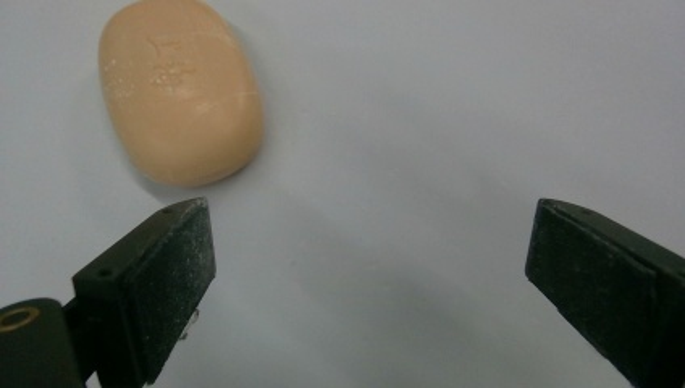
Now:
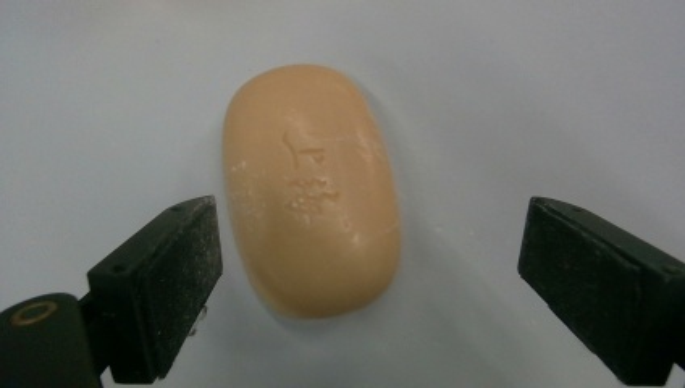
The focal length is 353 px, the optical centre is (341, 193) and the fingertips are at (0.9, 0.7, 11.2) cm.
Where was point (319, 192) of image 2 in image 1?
[179, 70]
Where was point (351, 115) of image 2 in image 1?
[204, 18]
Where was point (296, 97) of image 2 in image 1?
[157, 11]
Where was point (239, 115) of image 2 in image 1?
[110, 30]
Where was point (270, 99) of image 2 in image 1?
[135, 15]
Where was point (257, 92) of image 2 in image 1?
[124, 13]
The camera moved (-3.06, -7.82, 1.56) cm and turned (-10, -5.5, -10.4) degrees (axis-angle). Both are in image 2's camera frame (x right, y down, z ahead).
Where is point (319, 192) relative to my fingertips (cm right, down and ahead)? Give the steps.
Match in image 1: (179, 70)
Lens distortion: small
Without the rotation = (179, 70) rotated by (10, 5.5, 10.4) degrees = (238, -24)
Disparity in y = -24 − 192 = -216 px
Pixels from centre = -24 − 193 = -217 px
Depth = (focal length × move down − pixels from centre × move ahead) / disparity = (353 × (-7.82) − (-217) × 1.56) / (-216) = (-2760.46 − (-338.52)) / (-216) = -2421.94 / (-216) = 11.2 cm
Right of the camera = (x − centre x) × depth / focal length = (319 − 341) × 11.2 / 353 = -0.7 cm
Down from the camera = (y − centre y) × depth / focal length = (192 − 193) × 11.2 / 353 = 0.0 cm
Offset = (right, down, depth) − fingertips = (-0.7, 0.0, 11.2) − (0.9, 0.7, 11.2) = (-1.6, -0.7, 0.0) cm
Between the fingers? yes
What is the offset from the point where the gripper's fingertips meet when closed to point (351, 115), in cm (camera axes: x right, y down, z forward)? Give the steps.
Match in image 1: (204, 18)
Lens distortion: small
Without the rotation = (204, 18) rotated by (10, 5.5, 10.4) degrees = (270, -82)
Disparity in y = -82 − 115 = -197 px
Pixels from centre = -82 − 193 = -275 px
Depth = (focal length × move down − pixels from centre × move ahead) / disparity = (353 × (-7.82) − (-275) × 1.56) / (-197) = (-2760.46 − (-429)) / (-197) = -2331.46 / (-197) = 11.8 cm
Right of the camera = (x − centre x) × depth / focal length = (351 − 341) × 11.8 / 353 = 0.3 cm
Down from the camera = (y − centre y) × depth / focal length = (115 − 193) × 11.8 / 353 = -2.6 cm
Offset = (right, down, depth) − fingertips = (0.3, -2.6, 11.8) − (0.9, 0.7, 11.2) = (-0.6, -3.3, 0.6) cm
Between the fingers? no
